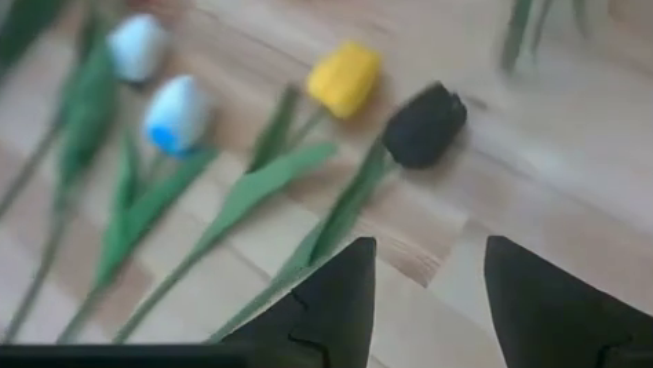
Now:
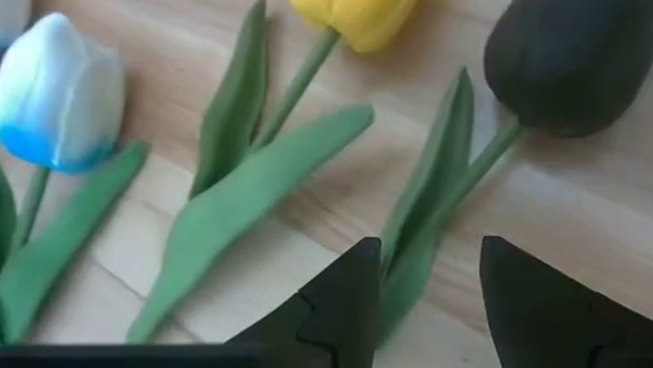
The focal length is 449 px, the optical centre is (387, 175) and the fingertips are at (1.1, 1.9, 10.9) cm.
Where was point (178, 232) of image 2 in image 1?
[231, 193]
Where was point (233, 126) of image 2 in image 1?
[269, 143]
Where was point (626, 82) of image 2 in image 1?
[437, 149]
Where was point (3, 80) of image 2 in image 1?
[159, 104]
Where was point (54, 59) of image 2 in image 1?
[186, 98]
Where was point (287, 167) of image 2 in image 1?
[294, 165]
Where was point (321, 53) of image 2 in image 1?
[318, 115]
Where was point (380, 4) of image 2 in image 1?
[349, 97]
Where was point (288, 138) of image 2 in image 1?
[296, 153]
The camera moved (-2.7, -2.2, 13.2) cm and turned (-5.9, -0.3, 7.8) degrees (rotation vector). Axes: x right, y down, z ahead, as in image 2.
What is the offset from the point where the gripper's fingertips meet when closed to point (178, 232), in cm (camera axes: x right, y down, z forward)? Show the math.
Same point in image 1: (231, 193)
Lens distortion: small
Corrected for the turn = (231, 193) rotated by (5.9, 0.3, -7.8) degrees = (235, 168)
Shift in y = 168 - 232 = -64 px
Pixels from centre = 168 - 175 = -7 px
Depth = (focal length * move down - pixels from centre * move ahead) / shift = (449 * (-2.2) - (-7) * 13.2) / (-64) = (-987.8 - (-92.4)) / (-64) = -895.4 / (-64) = 14.0 cm
Right of the camera = (x - centre x) * depth / focal length = (178 - 387) * 14.0 / 449 = -6.5 cm
Down from the camera = (y - centre y) * depth / focal length = (232 - 175) * 14.0 / 449 = 1.8 cm
From the fingertips = (right, down, depth) - fingertips = (-6.5, 1.8, 14.0) - (1.1, 1.9, 10.9) = (-7.6, -0.1, 3.1) cm
Between the fingers? no
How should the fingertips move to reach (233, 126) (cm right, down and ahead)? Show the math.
Same point in image 1: (269, 143)
Lens distortion: small
Corrected for the turn = (269, 143) rotated by (5.9, 0.3, -7.8) degrees = (264, 113)
Shift in x = 264 - 233 = 31 px
Pixels from centre = 264 - 387 = -123 px
Depth = (focal length * move right - pixels from centre * move ahead) / shift = (449 * (-2.7) - (-123) * 13.2) / 31 = (-1212.3 - (-1623.6)) / 31 = 411.3 / 31 = 13.3 cm
Right of the camera = (x - centre x) * depth / focal length = (233 - 387) * 13.3 / 449 = -4.6 cm
Down from the camera = (y - centre y) * depth / focal length = (126 - 175) * 13.3 / 449 = -1.5 cm
From the fingertips = (right, down, depth) - fingertips = (-4.6, -1.5, 13.3) - (1.1, 1.9, 10.9) = (-5.7, -3.4, 2.4) cm
Between the fingers? no
